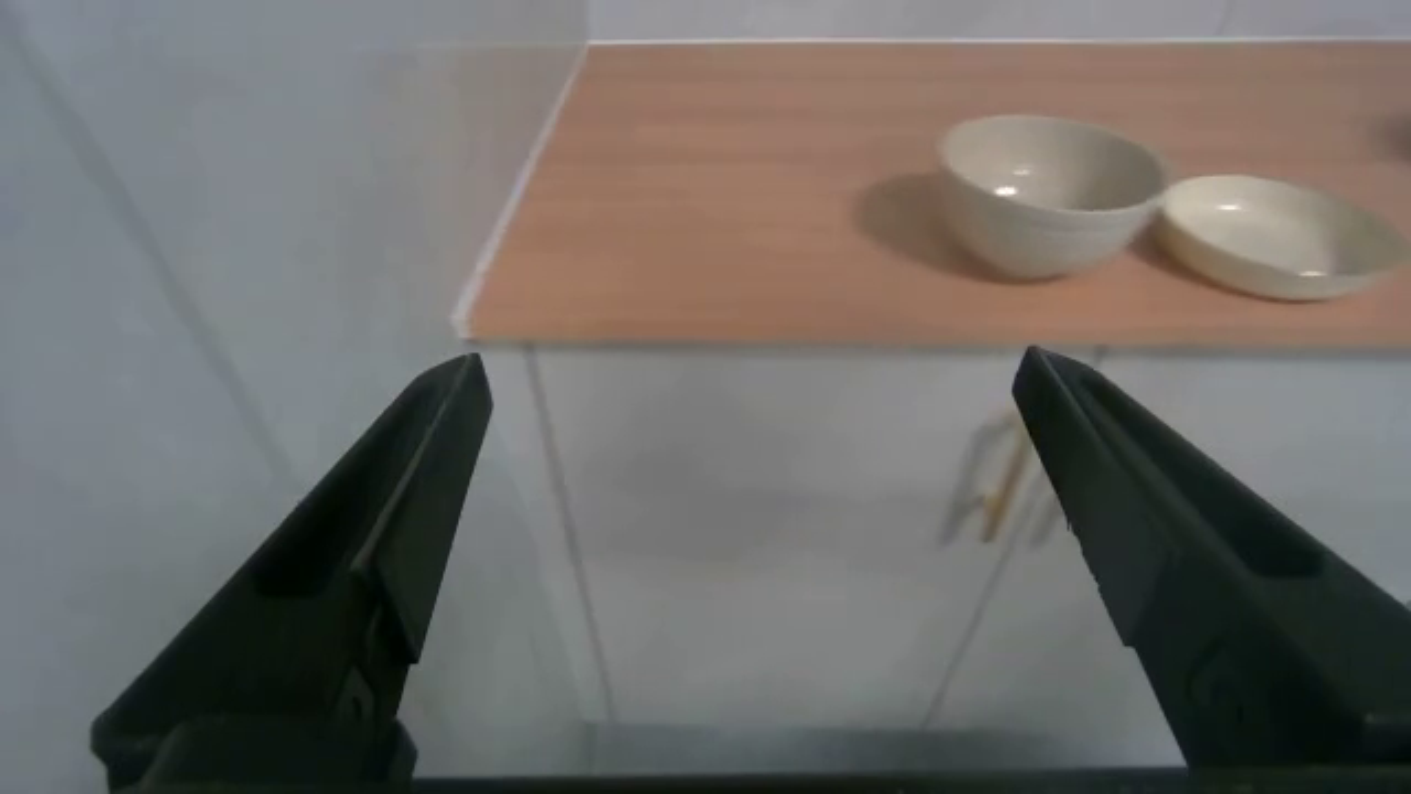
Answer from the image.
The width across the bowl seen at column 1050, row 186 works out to 138 mm.
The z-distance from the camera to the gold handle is 573 mm.
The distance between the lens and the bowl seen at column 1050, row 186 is 525 mm.
